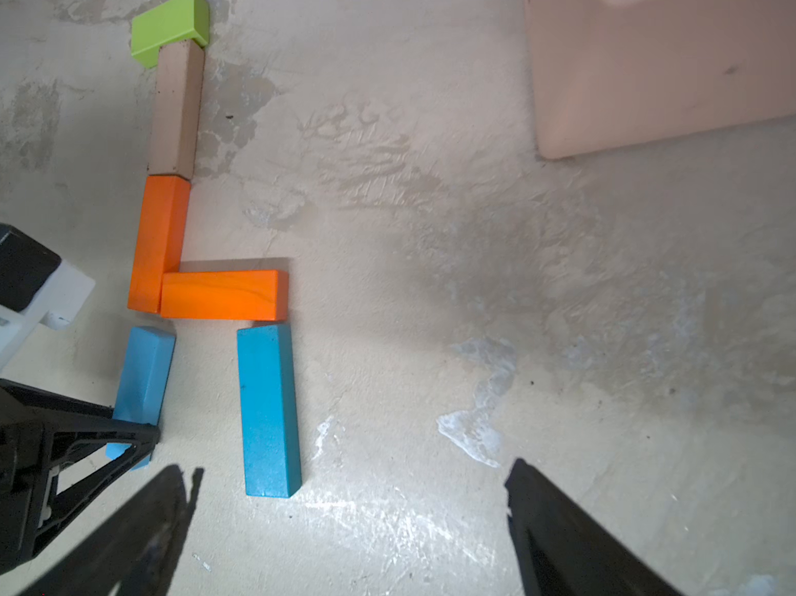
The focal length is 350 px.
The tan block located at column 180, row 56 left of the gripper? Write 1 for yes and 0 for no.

1

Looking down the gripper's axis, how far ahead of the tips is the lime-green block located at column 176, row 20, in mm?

245mm in the pointing direction.

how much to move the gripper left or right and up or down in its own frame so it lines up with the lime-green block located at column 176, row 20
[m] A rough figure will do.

Move the gripper 0.13m left and 0.15m up.

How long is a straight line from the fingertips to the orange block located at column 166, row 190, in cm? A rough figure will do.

23cm away.

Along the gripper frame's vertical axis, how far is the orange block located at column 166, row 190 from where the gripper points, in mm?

It's 44mm up in the gripper's frame.

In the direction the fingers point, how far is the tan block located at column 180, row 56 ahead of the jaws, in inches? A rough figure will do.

Close to 9in.

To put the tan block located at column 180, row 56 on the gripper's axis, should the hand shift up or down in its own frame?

Move up.

